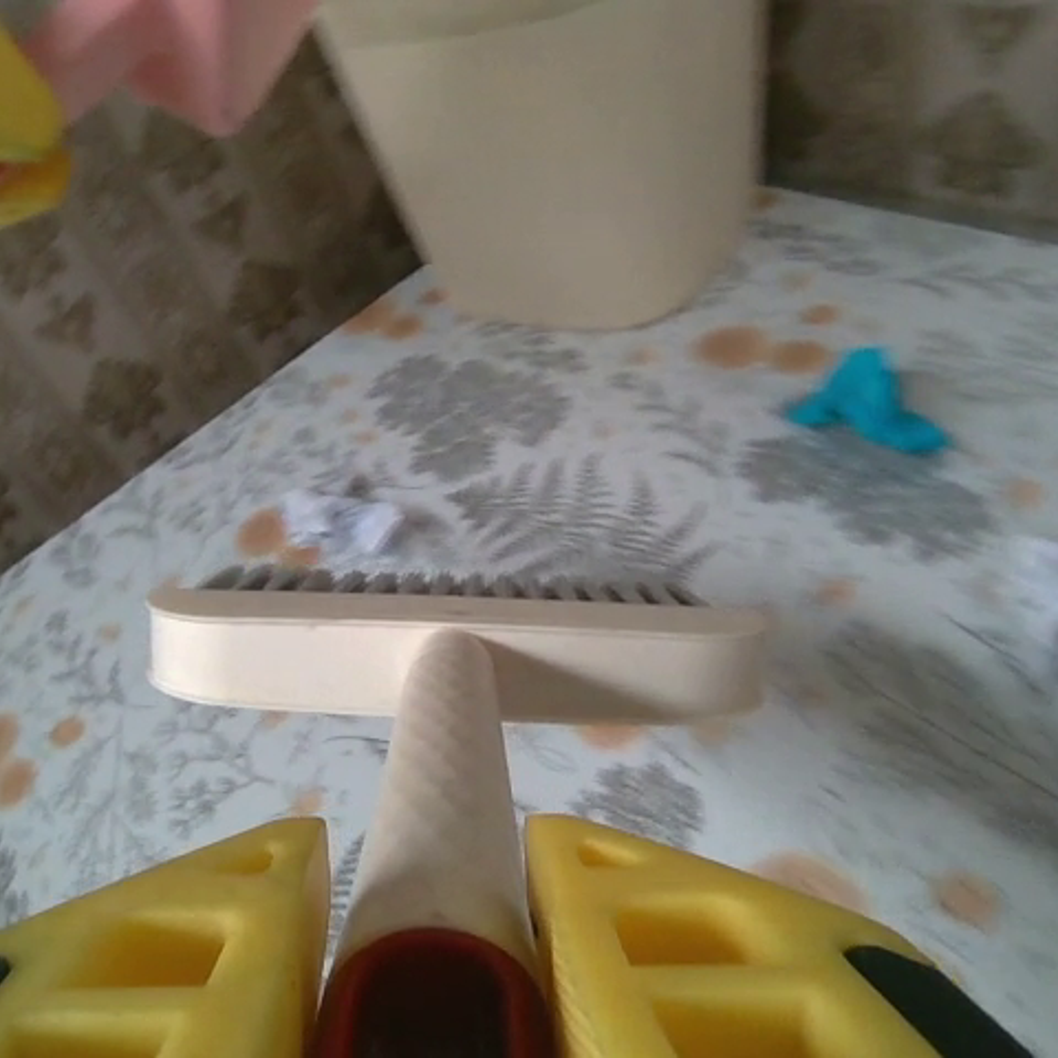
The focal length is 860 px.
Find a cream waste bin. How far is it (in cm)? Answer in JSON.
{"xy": [565, 144], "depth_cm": 46.3}
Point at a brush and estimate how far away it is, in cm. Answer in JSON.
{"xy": [452, 655], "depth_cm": 17.6}
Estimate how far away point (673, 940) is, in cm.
7.1
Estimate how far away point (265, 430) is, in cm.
61.8
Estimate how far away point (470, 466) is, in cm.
52.2
